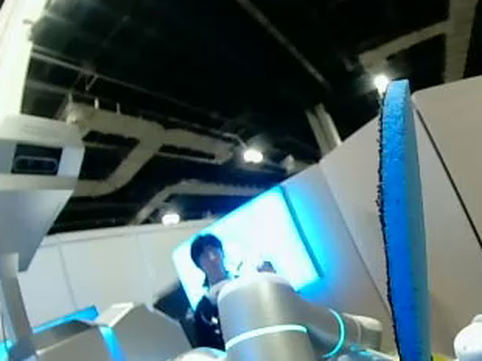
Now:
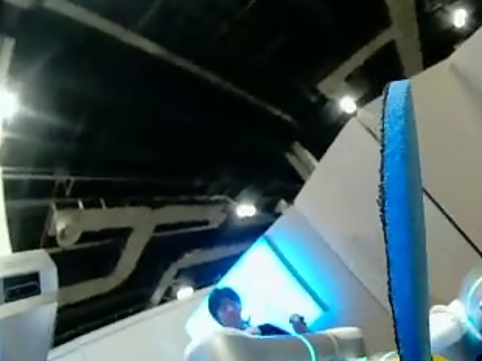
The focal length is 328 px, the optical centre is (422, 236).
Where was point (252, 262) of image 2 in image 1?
[261, 208]
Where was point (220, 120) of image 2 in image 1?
[257, 61]
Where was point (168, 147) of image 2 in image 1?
[200, 72]
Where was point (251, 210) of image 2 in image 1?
[257, 157]
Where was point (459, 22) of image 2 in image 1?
out of view
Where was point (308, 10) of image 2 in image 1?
out of view
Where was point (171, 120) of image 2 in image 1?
[211, 47]
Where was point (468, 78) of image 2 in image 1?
out of view
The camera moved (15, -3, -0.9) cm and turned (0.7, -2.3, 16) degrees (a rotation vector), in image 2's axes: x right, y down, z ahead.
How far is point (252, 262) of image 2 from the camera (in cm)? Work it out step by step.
Match in image 1: (261, 208)
Lens distortion: too large to triangulate
Depth by eye ≈ 193.4 cm
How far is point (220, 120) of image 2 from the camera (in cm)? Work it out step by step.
Match in image 1: (257, 61)
Lens distortion: too large to triangulate
Depth by eye ≈ 363.1 cm
